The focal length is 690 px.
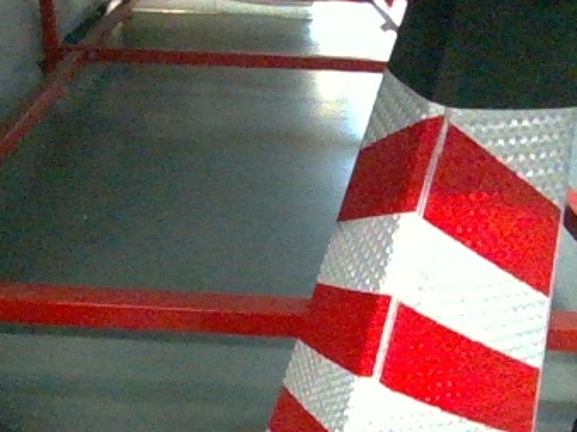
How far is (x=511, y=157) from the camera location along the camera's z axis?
469 mm

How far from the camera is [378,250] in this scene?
50.6cm

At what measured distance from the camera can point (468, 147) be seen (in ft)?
1.513

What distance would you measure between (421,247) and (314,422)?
204 mm

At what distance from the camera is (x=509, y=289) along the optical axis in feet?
1.644

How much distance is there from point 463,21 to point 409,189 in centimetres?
10.9

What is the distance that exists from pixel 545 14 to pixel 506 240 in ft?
0.476

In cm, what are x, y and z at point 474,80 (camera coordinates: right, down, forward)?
(11.4, -8.3, 45.0)

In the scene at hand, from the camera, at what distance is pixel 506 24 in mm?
443

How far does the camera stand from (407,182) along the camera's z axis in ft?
1.554

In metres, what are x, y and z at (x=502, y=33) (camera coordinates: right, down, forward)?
(0.129, -0.110, 0.444)

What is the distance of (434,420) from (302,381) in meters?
0.139

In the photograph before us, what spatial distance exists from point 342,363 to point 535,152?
0.210 meters

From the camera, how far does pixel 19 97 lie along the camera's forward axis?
185.2 cm

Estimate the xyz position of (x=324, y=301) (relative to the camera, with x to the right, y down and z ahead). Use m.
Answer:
(0.030, 0.074, 0.590)

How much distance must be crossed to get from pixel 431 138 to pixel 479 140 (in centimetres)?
3.0

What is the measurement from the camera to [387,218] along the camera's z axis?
1.635ft

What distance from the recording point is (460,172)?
46.6cm
